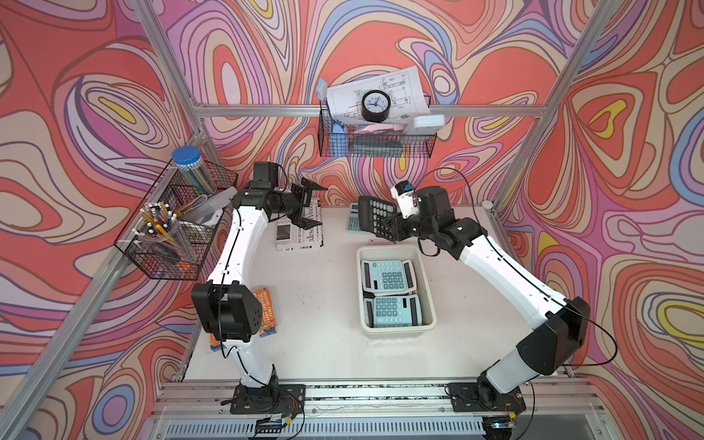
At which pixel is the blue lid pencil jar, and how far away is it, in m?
(200, 178), 0.751 m
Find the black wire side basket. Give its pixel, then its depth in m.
(171, 235), 0.626 m
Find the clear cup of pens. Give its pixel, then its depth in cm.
(158, 228), 57.3 cm
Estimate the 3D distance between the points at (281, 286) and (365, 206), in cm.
43.9
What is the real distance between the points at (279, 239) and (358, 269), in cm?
38.2
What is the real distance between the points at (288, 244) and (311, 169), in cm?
32.5
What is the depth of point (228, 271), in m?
0.49
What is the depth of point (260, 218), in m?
0.56
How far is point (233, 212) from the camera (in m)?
0.56
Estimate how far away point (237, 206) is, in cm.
56.9
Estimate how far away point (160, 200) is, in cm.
71.7
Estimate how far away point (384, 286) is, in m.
0.88
